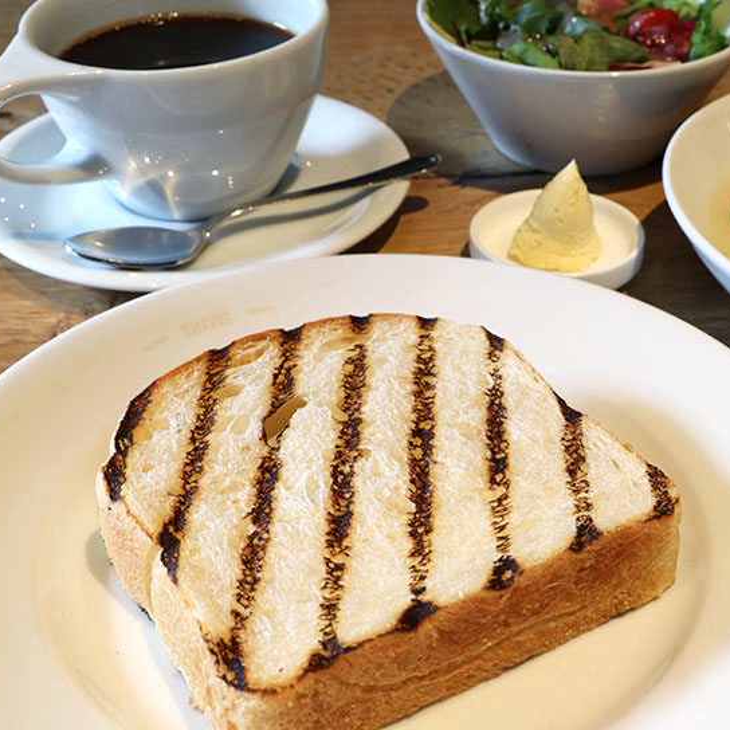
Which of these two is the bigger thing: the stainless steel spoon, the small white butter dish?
The stainless steel spoon is larger.

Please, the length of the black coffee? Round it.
It measures roughly 3 inches.

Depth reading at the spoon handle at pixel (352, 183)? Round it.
About 19 inches from the camera.

